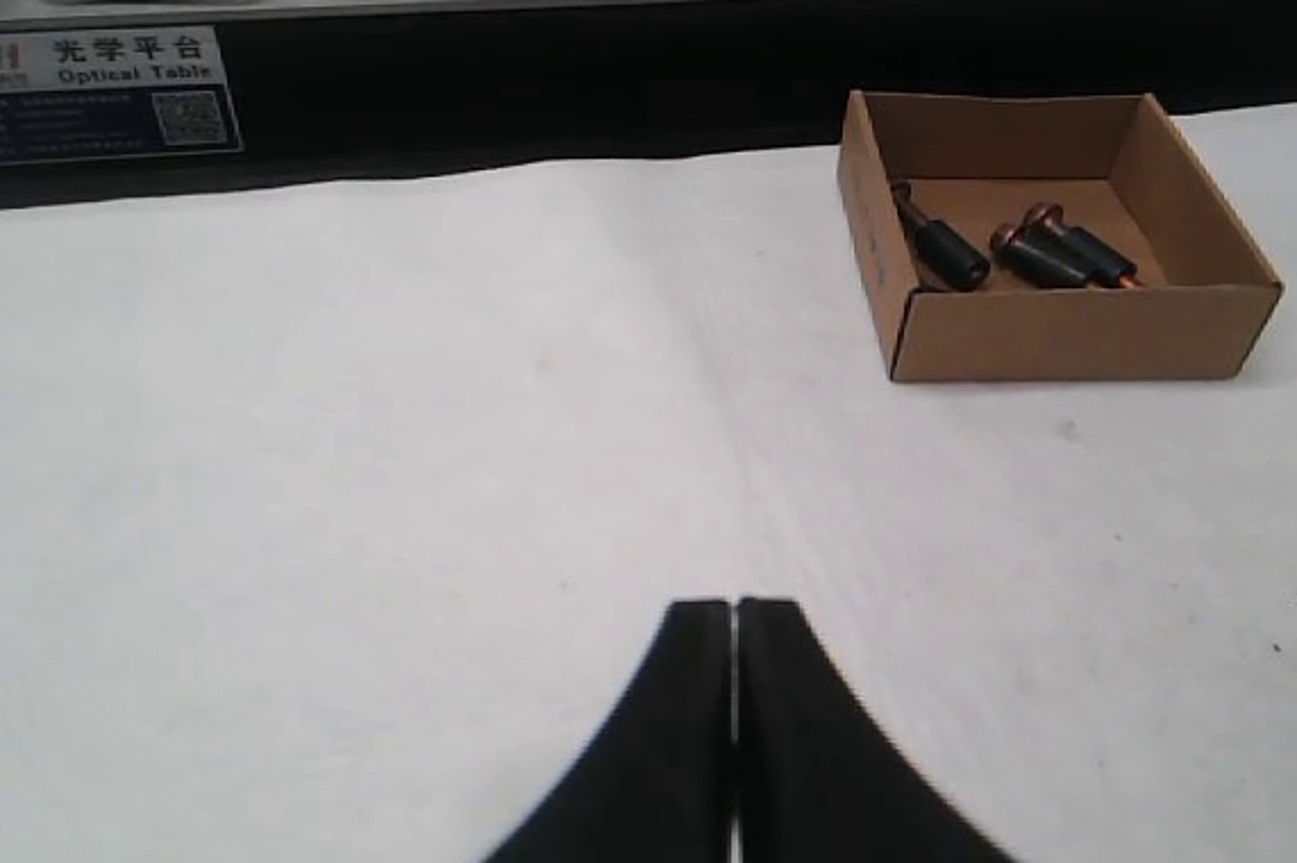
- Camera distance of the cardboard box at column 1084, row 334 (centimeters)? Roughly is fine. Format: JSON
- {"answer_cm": 44}
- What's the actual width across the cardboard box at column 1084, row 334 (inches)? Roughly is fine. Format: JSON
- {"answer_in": 6}
